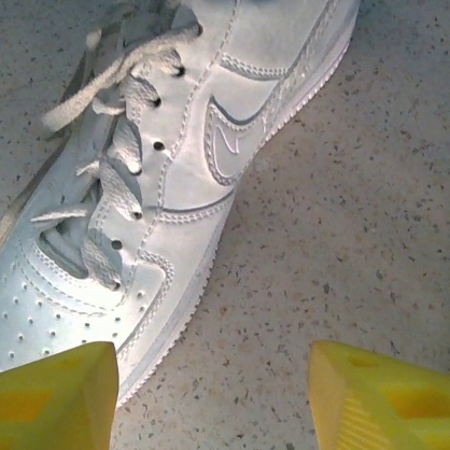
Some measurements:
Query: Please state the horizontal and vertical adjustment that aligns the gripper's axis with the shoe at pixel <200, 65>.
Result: 0.004 meters to the left, 0.053 meters up
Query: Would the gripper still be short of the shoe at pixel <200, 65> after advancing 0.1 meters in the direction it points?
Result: no
